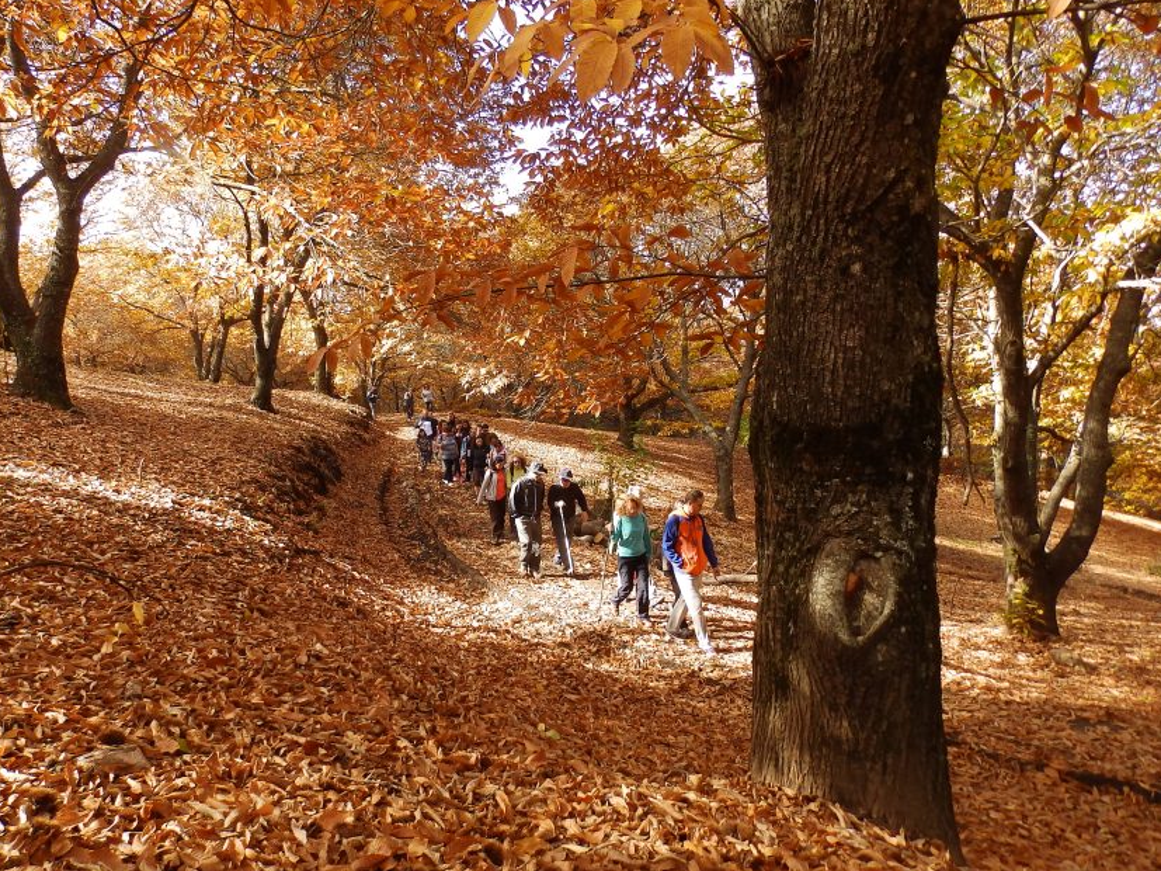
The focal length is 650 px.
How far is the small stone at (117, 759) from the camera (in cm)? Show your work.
Edge pixels: (76, 762), (149, 762)
True size ≈ 32.9 cm
Size in the image = 149 - 76 = 73 px
Depth = focal length · true size / size in the image = 650 · 32.9 / 73 = 292.9 cm
